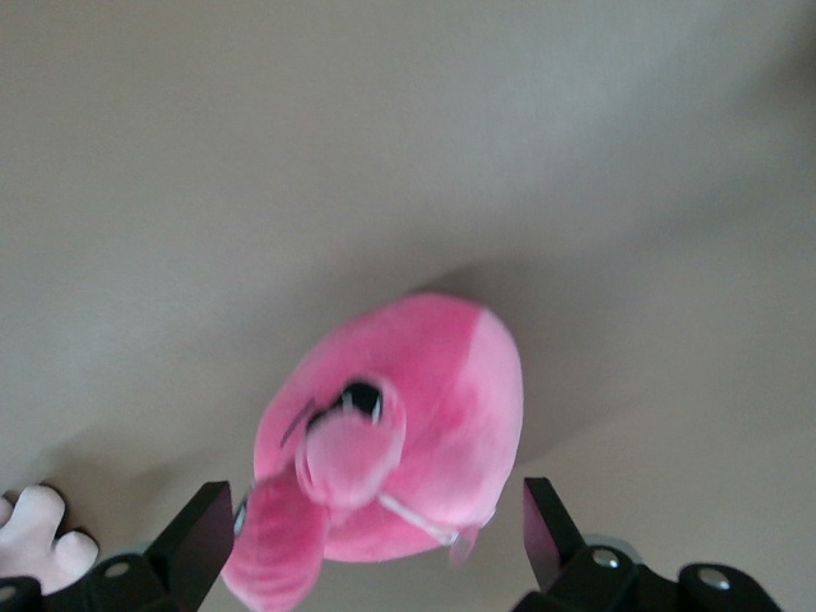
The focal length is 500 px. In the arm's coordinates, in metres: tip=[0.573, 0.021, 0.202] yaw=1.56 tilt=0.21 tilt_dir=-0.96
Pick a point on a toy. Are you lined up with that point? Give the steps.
Toy: at (386, 443)
Going straight down, the gripper lands at: (396, 441)
Offset right in the picture ≈ -0.003 m
Offset up in the picture ≈ 0.000 m
Picture right, in the arm's axes = (cos(yaw), sin(yaw)) = (cos(1.56), sin(1.56)) = (0.011, 1.000)
Picture up, in the arm's axes = (-sin(yaw), cos(yaw)) = (-1.000, 0.011)
Move = offset right · picture right + offset up · picture up = -0.003 · (0.011, 1.000) + 0.000 · (-1.000, 0.011) = (0.000, -0.003) m
Target = tip + move = (0.573, 0.021) + (0.000, -0.003) = (0.573, 0.018) m
Length of the move = √(0.000² + (-0.003)²) = 0.003 m
Lined up (within 0.02 m)? 0.003 < 0.02, so yes
